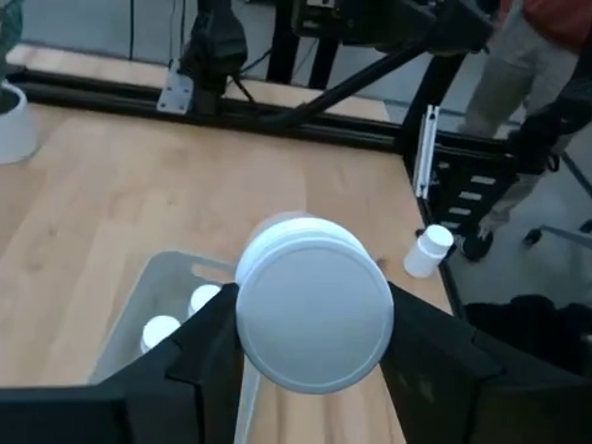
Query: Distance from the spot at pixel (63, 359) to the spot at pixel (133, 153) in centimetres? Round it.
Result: approx. 33 cm
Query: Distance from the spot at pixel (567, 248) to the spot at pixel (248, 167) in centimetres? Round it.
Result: approx. 204 cm
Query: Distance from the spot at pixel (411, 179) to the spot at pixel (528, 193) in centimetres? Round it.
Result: approx. 132 cm
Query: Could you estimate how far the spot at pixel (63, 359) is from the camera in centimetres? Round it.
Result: approx. 39 cm
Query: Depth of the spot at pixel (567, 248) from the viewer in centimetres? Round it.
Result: approx. 208 cm
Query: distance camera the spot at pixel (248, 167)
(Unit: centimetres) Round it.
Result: approx. 64 cm
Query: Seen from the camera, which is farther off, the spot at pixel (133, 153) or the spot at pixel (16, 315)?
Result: the spot at pixel (133, 153)
